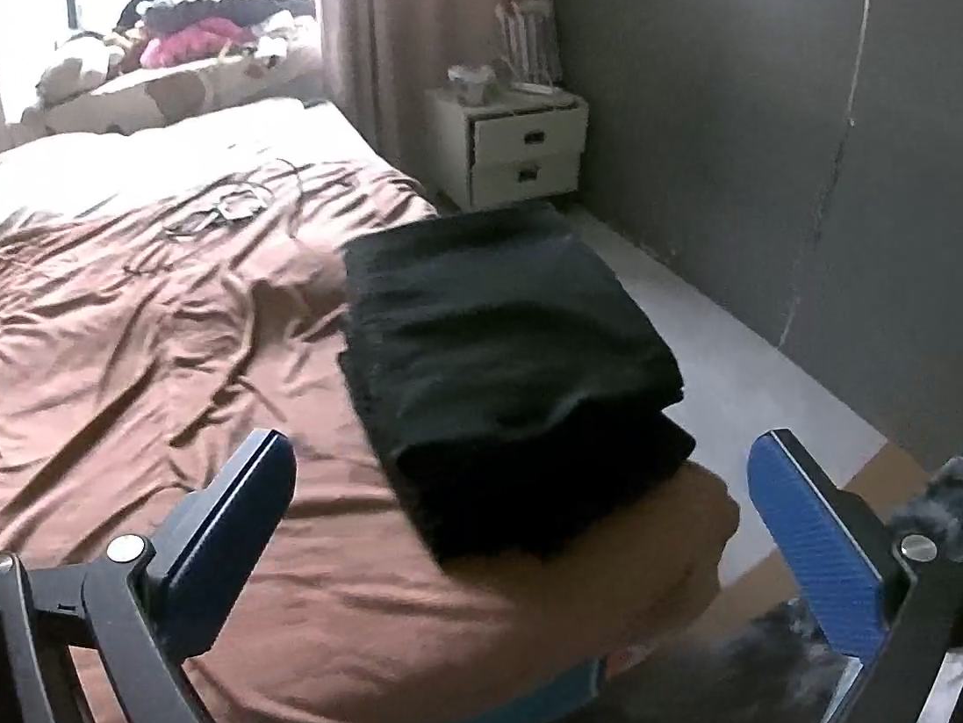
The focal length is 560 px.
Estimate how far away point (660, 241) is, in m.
1.811
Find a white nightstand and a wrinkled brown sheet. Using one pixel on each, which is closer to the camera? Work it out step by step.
White nightstand: pixel (515, 147), depth: about 183.0 cm
Wrinkled brown sheet: pixel (115, 353), depth: about 48.7 cm
Comparison: 48.7 < 183.0
Closer: wrinkled brown sheet
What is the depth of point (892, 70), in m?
1.024
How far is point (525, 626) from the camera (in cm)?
30.0
